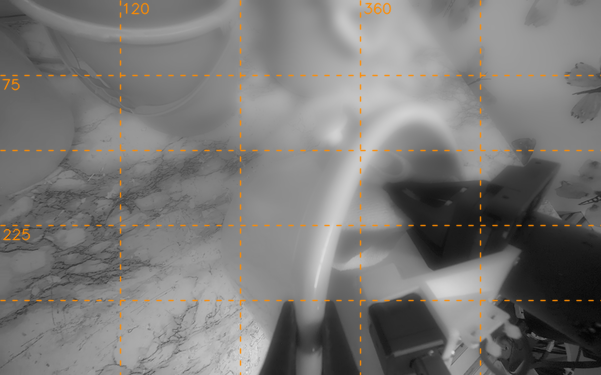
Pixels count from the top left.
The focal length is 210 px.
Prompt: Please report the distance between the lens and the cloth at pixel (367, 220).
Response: About 180 mm

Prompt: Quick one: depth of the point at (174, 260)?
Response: About 272 mm

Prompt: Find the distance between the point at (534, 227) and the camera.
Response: About 123 mm

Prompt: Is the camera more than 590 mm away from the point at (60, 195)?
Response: Nope

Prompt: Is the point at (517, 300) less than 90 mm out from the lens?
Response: Nope

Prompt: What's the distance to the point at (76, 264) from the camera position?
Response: About 248 mm

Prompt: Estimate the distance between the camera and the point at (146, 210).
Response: About 281 mm

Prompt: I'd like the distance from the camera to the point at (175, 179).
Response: About 300 mm

